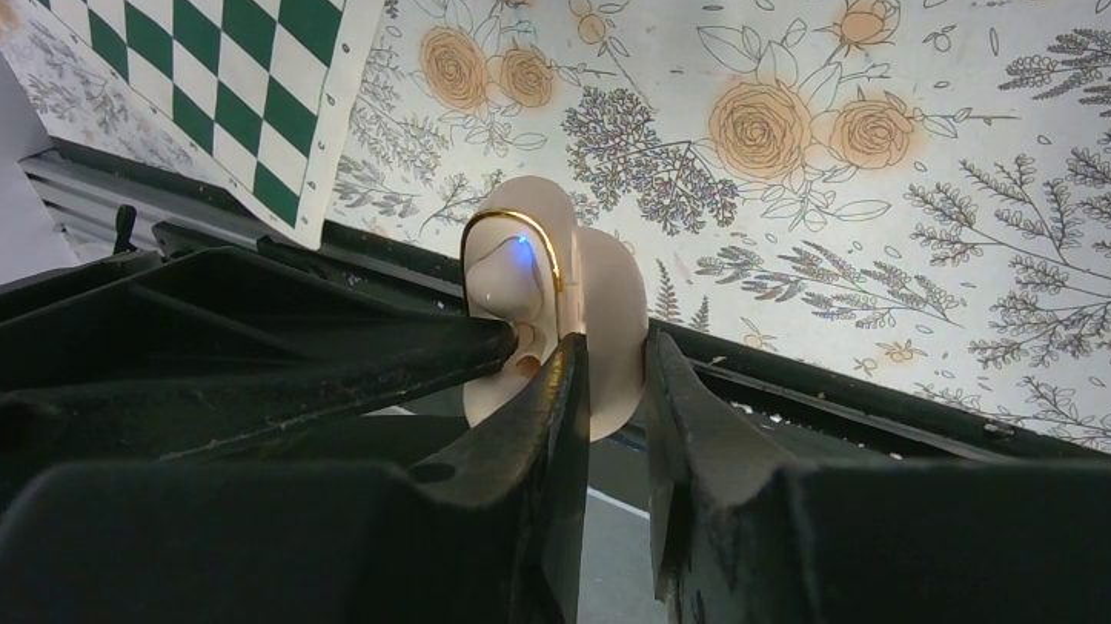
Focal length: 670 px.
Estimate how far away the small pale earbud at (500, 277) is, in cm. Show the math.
True size ≈ 1.6 cm
Edge pixels: (495, 250), (509, 321)
Size in the image = sqrt((509 - 495)^2 + (321 - 250)^2) = 72 px
Depth = focal length * true size / size in the image = 670 * 1.6 / 72 = 14.9 cm
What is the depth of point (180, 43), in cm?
39.7
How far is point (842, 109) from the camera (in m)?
0.23
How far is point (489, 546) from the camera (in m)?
0.05
